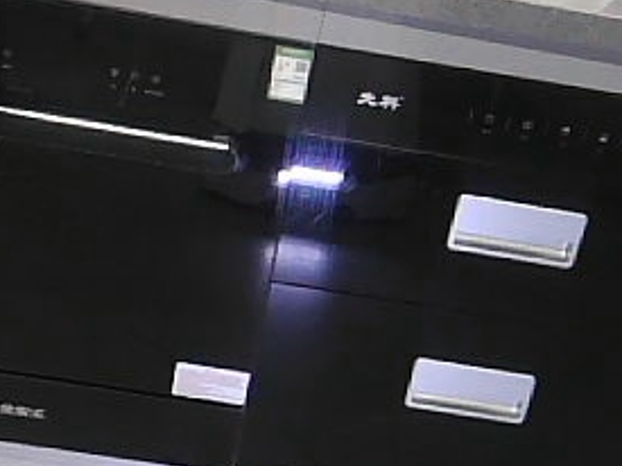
Q1. What distance is there between the surface at (243, 177) and the surface at (19, 381)? Tell me briefly.
A1. roughly 0.41 m

Q2. How distant is the surface at (105, 216) from the surface at (367, 14)? Tell me briefly.
A2. Somewhere around 0.40 m.

Q3. Let me know the depth of the surface at (105, 216). Tell me briefly.
A3. 1.38 m.

Q4. How distant is the surface at (403, 82) from the surface at (84, 403)? Tell me briefly.
A4. Around 0.60 m.

